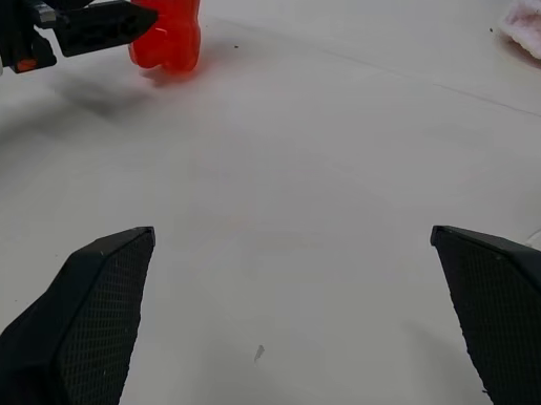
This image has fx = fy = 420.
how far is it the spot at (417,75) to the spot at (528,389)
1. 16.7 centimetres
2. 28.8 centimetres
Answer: 2
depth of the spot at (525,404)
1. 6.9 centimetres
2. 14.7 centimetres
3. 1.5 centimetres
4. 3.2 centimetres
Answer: 1
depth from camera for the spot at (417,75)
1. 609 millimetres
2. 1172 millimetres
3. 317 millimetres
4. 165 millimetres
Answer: 3
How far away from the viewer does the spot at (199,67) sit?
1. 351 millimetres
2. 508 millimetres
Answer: 1
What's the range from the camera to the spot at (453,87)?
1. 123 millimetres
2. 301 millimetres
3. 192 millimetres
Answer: 2
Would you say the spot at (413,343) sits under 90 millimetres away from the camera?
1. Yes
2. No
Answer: 2
